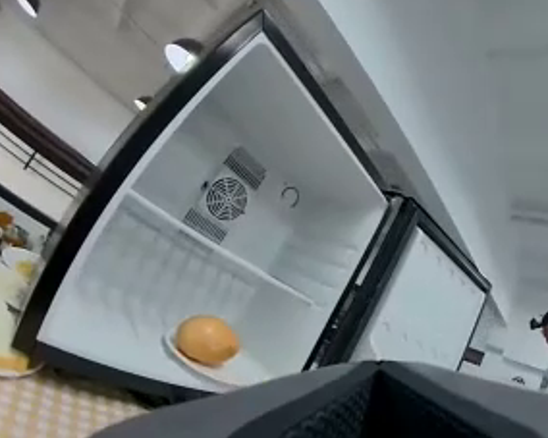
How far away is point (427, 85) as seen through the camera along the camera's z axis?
1.791 meters

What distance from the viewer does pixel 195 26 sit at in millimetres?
3414

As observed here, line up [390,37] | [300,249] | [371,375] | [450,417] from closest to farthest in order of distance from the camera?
[450,417] → [371,375] → [300,249] → [390,37]

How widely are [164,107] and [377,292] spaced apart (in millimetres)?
413

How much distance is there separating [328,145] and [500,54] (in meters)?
2.725

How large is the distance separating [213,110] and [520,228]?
4945mm

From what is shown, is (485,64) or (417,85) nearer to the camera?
(417,85)

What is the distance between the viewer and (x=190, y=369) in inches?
15.65

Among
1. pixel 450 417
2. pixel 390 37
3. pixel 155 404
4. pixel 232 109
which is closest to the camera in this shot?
pixel 450 417

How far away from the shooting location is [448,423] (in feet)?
0.191

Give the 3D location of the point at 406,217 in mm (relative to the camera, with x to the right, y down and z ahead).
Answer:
(242, -4, 503)

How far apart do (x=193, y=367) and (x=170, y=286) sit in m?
0.193

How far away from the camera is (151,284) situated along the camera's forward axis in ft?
1.751

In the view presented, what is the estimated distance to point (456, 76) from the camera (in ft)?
6.500

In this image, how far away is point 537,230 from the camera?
3254 millimetres

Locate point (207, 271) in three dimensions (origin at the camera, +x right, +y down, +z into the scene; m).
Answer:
(-0.132, 0.100, 0.592)

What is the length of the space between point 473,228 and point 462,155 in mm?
956

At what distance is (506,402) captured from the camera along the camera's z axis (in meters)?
0.054

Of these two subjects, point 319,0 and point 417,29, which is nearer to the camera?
point 319,0

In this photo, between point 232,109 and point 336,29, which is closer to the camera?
point 232,109

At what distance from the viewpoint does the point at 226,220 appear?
59.1cm

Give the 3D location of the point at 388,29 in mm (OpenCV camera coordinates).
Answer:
(615, -1175, 1501)

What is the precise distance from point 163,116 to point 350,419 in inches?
12.25
